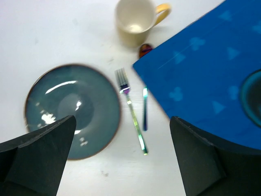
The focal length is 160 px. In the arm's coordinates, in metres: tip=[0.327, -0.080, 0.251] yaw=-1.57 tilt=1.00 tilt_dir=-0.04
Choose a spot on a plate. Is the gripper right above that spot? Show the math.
Plate: at (73, 110)
Spot straight below the gripper: (120, 118)
Offset right in the picture ≈ -0.110 m
Offset up in the picture ≈ 0.019 m
Picture right, in the arm's axes = (cos(yaw), sin(yaw)) = (cos(-1.57), sin(-1.57)) = (0.001, -1.000)
Picture up, in the arm's axes = (-sin(yaw), cos(yaw)) = (1.000, 0.001)
Move = offset right × picture right + offset up × picture up = -0.110 × (0.001, -1.000) + 0.019 × (1.000, 0.001) = (0.019, 0.110) m
New position = tip + move = (0.327, -0.080) + (0.019, 0.110) = (0.346, 0.030) m
Length of the move = √(0.019² + 0.110²) = 0.112 m
Lined up (within 0.02 m)? 0.112 ≥ 0.02, so no
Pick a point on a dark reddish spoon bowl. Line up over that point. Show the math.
Dark reddish spoon bowl: at (144, 49)
Spot straight below the gripper: (120, 118)
Offset right in the picture ≈ 0.055 m
Offset up in the picture ≈ 0.162 m
Picture right, in the arm's axes = (cos(yaw), sin(yaw)) = (cos(-1.57), sin(-1.57)) = (0.001, -1.000)
Picture up, in the arm's axes = (-sin(yaw), cos(yaw)) = (1.000, 0.001)
Move = offset right × picture right + offset up × picture up = 0.055 × (0.001, -1.000) + 0.162 × (1.000, 0.001) = (0.162, -0.055) m
New position = tip + move = (0.327, -0.080) + (0.162, -0.055) = (0.489, -0.135) m
Length of the move = √(0.162² + (-0.055)²) = 0.171 m
Lined up to begin with (within 0.02 m)? 0.171 ≥ 0.02, so no
